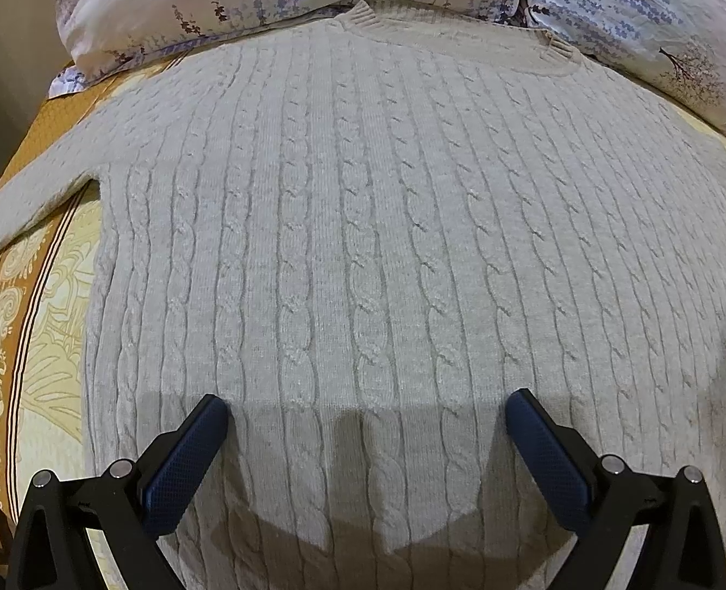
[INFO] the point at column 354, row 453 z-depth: 0.101 metres.
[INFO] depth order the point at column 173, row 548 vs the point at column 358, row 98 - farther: The point at column 358, row 98.
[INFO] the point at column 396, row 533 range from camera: 0.090 metres.
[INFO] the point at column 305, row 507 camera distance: 0.094 metres.
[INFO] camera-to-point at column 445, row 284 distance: 0.124 metres.
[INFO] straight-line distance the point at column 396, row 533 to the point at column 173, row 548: 0.086 metres.
